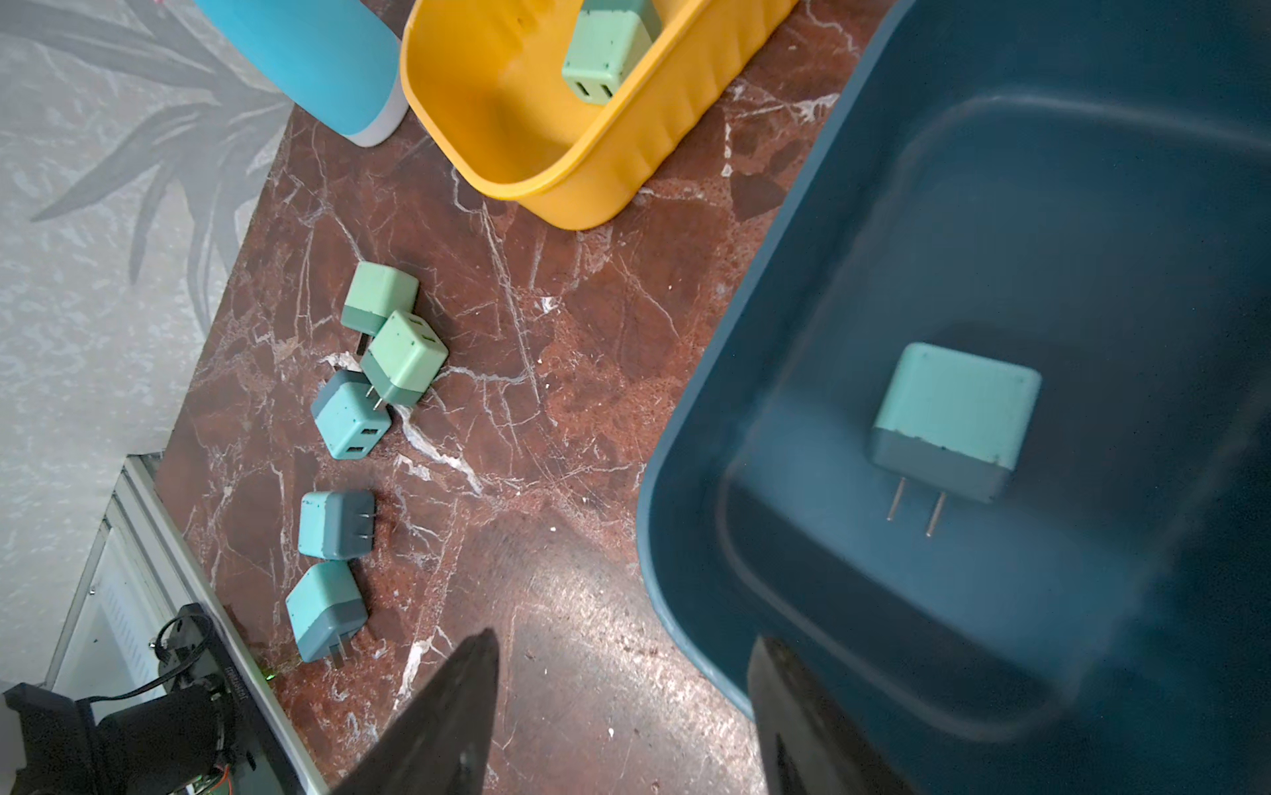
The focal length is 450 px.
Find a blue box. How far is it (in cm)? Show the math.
Location: (337, 515)
Edges: (299, 522), (373, 526)
Apparent size = sqrt((373 - 299)**2 + (526 - 522)**2) = 74 px
Physical size ~ 5.1 cm
Distance from the camera = focal length * physical size / apparent size = 450 * 5.1 / 74 = 31.0 cm
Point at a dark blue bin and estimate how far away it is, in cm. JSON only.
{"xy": [1026, 211], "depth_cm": 17.2}
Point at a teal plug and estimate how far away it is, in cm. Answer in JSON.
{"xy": [950, 426], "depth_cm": 15.4}
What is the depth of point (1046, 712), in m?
0.153
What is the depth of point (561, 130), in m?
0.276
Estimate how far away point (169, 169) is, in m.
0.429
